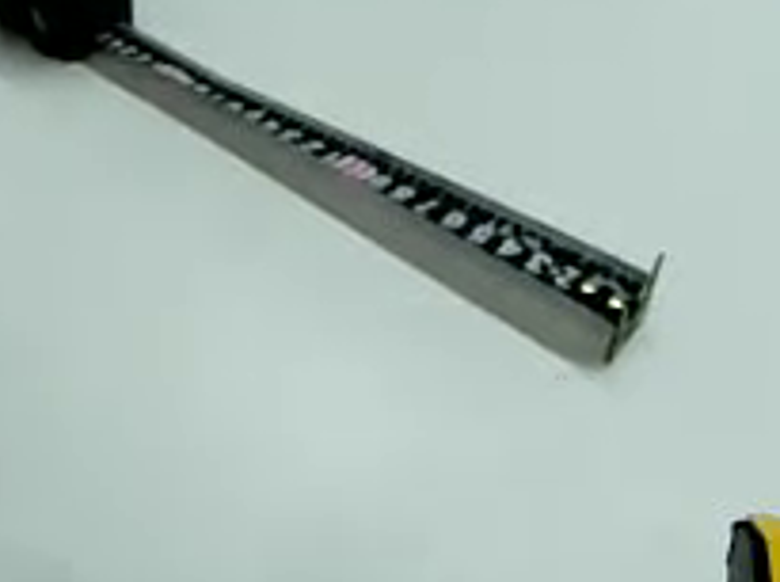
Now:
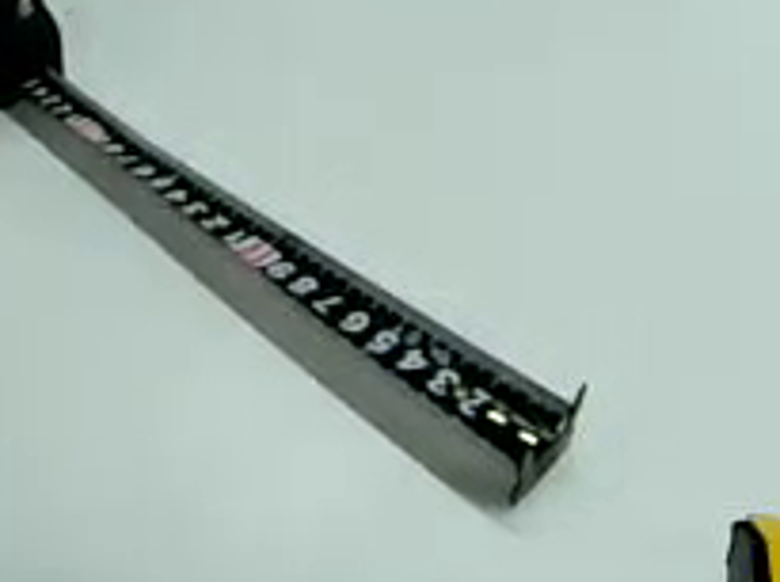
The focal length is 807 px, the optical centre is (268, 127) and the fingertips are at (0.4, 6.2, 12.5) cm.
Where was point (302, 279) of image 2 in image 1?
[400, 188]
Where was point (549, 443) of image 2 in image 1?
[633, 308]
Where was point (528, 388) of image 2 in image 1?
[612, 263]
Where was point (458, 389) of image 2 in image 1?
[551, 268]
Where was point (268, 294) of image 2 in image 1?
[369, 203]
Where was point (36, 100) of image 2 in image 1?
[112, 52]
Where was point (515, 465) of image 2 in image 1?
[609, 327]
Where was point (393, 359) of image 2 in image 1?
[491, 247]
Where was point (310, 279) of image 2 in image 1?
[406, 188]
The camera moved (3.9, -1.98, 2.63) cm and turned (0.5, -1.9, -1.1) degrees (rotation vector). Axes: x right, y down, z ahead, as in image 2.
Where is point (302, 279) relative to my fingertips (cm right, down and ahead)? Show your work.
Same point in image 1: (400, 188)
Lens distortion: small
Without the rotation = (400, 188) rotated by (-0.5, 1.9, 1.1) degrees = (426, 198)
Disparity in x = 426 - 302 = 124 px
Pixels from centre = 426 - 268 = 158 px
Depth = (focal length × move right - pixels from centre × move ahead) / disparity = (807 × 3.9 - 158 × 2.63) / 124 = (3147.3 - 415.54) / 124 = 2731.76 / 124 = 22.0 cm
Right of the camera = (x - centre x) × depth / focal length = (302 - 268) × 22.0 / 807 = 0.9 cm
Down from the camera = (y - centre y) × depth / focal length = (279 - 127) × 22.0 / 807 = 4.1 cm
From the fingertips = (right, down, depth) - fingertips = (0.9, 4.1, 22.0) - (0.4, 6.2, 12.5) = (0.5, -2.1, 9.5) cm
Is that point where the fingertips would close? no
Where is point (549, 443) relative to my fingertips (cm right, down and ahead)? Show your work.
Same point in image 1: (633, 308)
Lens distortion: too large to triangulate
Depth by eye ≈ 16.4 cm
Right of the camera ≈ 6.3 cm
Down from the camera ≈ 7.1 cm
From the fingertips = (right, down, depth) - fingertips = (6.3, 7.1, 16.4) - (0.4, 6.2, 12.5) = (5.9, 0.9, 3.9) cm
Is that point where the fingertips would close? no
